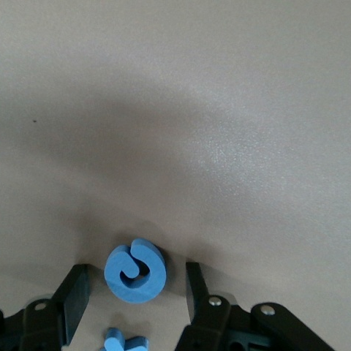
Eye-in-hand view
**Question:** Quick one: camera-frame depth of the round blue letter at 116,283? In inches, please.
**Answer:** 5.7 inches

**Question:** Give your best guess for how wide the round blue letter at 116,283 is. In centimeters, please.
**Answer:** 3.2 centimeters

